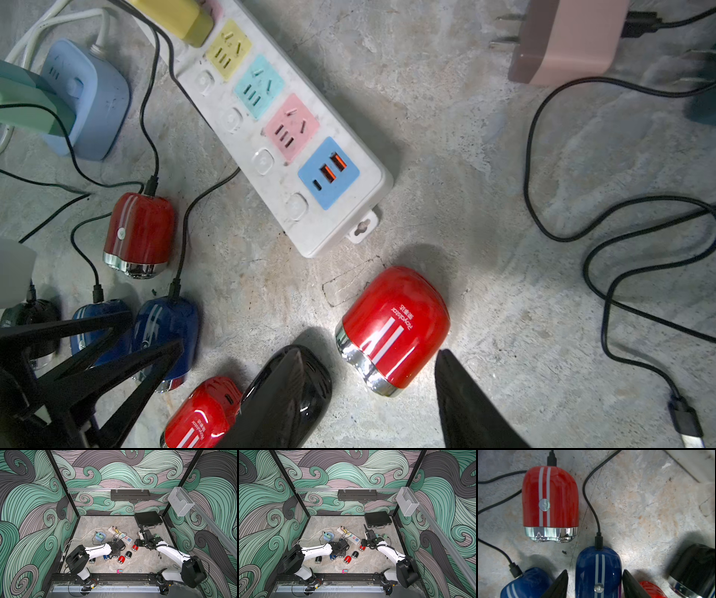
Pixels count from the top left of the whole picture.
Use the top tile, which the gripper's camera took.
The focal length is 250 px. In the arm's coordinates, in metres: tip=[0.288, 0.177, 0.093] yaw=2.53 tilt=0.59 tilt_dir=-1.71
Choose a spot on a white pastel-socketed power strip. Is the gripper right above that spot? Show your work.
White pastel-socketed power strip: at (279, 127)
Spot straight below the gripper: (394, 316)
Error right in the image ~ -0.083 m
Error up in the image ~ 0.117 m
Image right, in the arm's axes = (cos(yaw), sin(yaw)) = (cos(2.53), sin(2.53)) = (-0.819, 0.574)
Image up, in the arm's axes = (-sin(yaw), cos(yaw)) = (-0.574, -0.819)
Move = error right * image right + error up * image up = -0.083 * (-0.819, 0.574) + 0.117 * (-0.574, -0.819) = (0.001, -0.143) m
New position = tip + move = (0.288, 0.177) + (0.001, -0.143) = (0.289, 0.034) m
Distance to move = sqrt(0.001**2 + (-0.143)**2) = 0.143 m
Lined up (within 0.02 m)? 0.143 >= 0.02, so no
